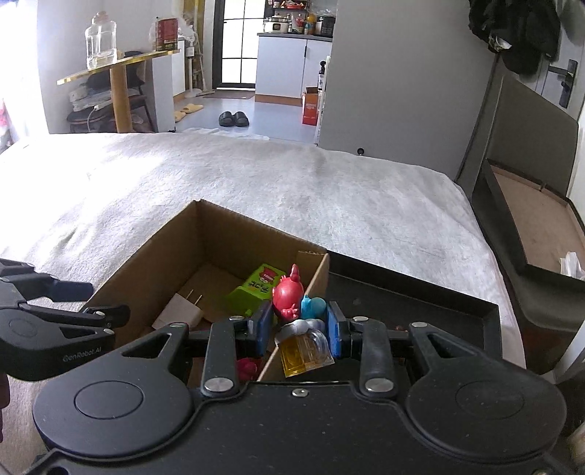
Next, the distance between the white fuzzy blanket at pixel x=292, y=182 and the point at x=234, y=42. -> around 305.9 cm
Next, the distance between the gold-edged side table at pixel x=117, y=66 and the point at x=444, y=297. -> around 107.6 cm
Next, the distance between the black tray at pixel x=421, y=303 and the open black-framed case at pixel x=530, y=227. -> around 44.5 cm
Next, the distance between the point at x=180, y=345 and the point at x=312, y=40. -> around 274.8 cm
Next, the distance between the point at x=189, y=100 and the point at x=185, y=176. -> around 261.6 cm
Looking at this photo, what's the depth of the gold-edged side table at pixel x=117, y=66? -> around 61.5 cm
The white fuzzy blanket at pixel x=292, y=182 closer than 40 cm to the lens? -> no
Report the depth value at the black tray at pixel x=421, y=303. -> around 31.9 cm
